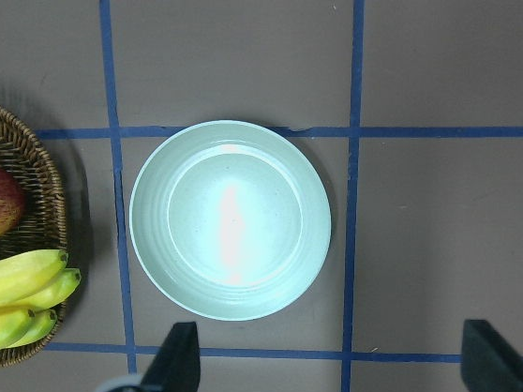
- How much is the width of the plate near (229,211)?
- about 195 mm
- For this image, determine the depth of the plate near (229,211).
- about 438 mm
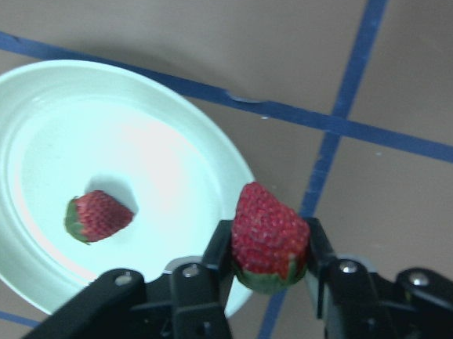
- How much is the width of the strawberry near (269,236)?
- about 26 mm
- For this image, determine the depth of the strawberry near (269,236).
- about 120 mm
